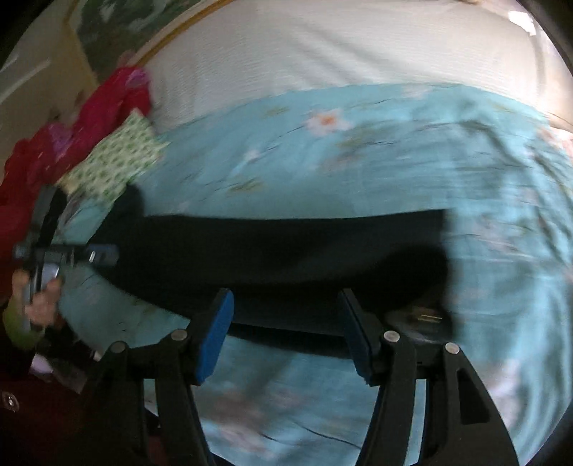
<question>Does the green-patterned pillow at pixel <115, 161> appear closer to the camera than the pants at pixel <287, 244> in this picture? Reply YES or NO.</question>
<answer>NO</answer>
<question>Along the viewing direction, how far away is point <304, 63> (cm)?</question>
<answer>44.9 centimeters or so.</answer>
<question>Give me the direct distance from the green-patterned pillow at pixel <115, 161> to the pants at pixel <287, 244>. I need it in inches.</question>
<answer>~28.6 inches</answer>
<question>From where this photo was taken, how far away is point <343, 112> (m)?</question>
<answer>Roughly 0.405 meters.</answer>
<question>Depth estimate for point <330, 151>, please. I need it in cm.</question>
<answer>Looks like 34.4 centimeters.</answer>
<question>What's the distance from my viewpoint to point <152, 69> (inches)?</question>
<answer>It's roughly 20.5 inches from the lens.</answer>
